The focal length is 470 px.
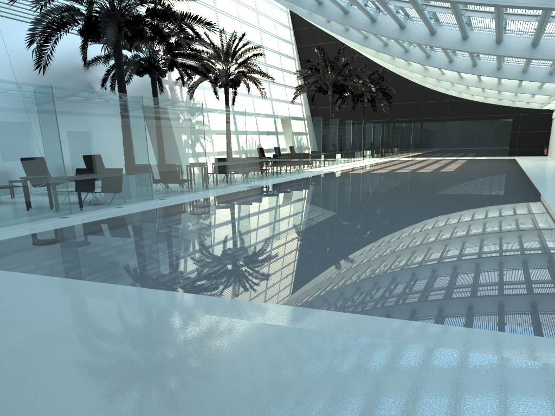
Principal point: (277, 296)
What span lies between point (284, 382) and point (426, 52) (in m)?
19.8

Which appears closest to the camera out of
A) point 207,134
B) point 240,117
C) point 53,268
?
point 53,268

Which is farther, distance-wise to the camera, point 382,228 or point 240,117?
point 240,117

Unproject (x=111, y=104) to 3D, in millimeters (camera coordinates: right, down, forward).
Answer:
(-3948, -4544, 11231)

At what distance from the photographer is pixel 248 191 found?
1509 cm

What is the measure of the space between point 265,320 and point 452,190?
38.4 ft

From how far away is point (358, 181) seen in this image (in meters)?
17.9

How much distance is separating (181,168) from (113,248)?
752cm

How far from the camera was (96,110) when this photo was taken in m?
10.8

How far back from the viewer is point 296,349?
338cm

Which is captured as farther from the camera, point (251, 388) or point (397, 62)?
point (397, 62)

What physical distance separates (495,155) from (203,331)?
3731 centimetres

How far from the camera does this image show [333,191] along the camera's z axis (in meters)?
14.5

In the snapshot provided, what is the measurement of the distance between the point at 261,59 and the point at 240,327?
113 ft

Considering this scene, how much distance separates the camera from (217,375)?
3.03 metres

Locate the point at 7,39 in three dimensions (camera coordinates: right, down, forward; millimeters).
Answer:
(-9147, -8693, 15997)

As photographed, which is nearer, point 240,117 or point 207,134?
point 207,134

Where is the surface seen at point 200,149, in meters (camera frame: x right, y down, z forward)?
(-2.40, -4.58, 14.80)

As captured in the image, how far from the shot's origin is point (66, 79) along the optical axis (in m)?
18.1

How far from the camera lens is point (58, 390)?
9.49ft

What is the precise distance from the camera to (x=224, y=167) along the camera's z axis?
16185mm

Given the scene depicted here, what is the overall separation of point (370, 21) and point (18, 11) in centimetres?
1217

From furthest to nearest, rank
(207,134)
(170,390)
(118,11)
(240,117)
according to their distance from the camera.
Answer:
1. (240,117)
2. (207,134)
3. (118,11)
4. (170,390)
